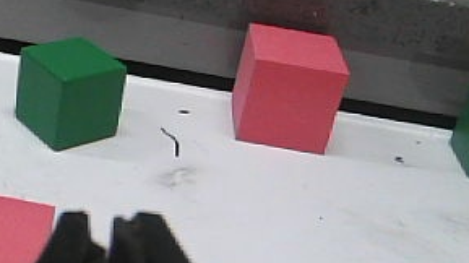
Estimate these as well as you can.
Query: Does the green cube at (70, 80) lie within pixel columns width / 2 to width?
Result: no
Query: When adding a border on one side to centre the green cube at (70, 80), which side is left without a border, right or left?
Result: right
